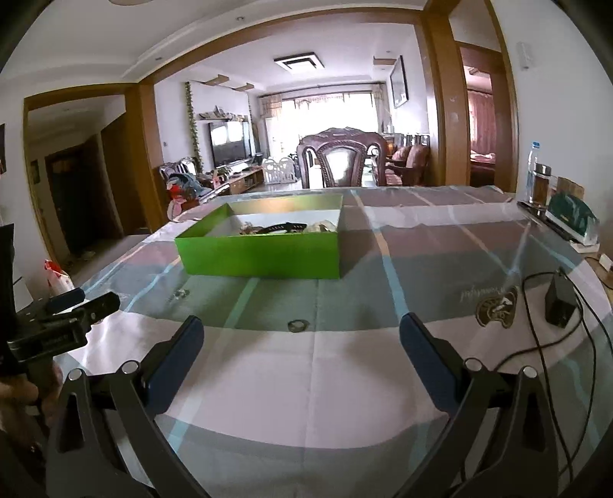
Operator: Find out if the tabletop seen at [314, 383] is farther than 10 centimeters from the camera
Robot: yes
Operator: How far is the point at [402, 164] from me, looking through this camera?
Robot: Roughly 282.2 centimeters from the viewpoint.
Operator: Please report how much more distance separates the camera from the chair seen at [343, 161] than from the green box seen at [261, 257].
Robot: About 73.7 centimeters further away.
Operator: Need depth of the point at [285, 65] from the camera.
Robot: Around 342.4 centimeters.
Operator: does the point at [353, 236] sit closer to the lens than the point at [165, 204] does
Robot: yes
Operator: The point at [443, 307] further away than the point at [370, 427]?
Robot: yes
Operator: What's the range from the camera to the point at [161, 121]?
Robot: Somewhere near 274.9 centimeters.
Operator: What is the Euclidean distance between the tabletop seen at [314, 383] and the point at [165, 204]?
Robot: The distance is about 355.0 centimeters.
